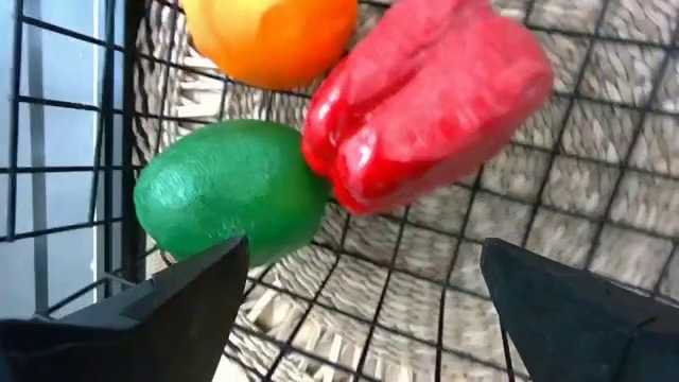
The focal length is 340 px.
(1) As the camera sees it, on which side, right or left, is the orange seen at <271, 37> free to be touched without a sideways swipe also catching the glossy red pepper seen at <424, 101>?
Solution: left
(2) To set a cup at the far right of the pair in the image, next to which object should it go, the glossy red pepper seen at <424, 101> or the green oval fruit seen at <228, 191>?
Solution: the glossy red pepper
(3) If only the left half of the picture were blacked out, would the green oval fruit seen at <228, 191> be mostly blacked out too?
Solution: yes
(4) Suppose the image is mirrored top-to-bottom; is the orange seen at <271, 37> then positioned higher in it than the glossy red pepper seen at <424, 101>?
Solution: no
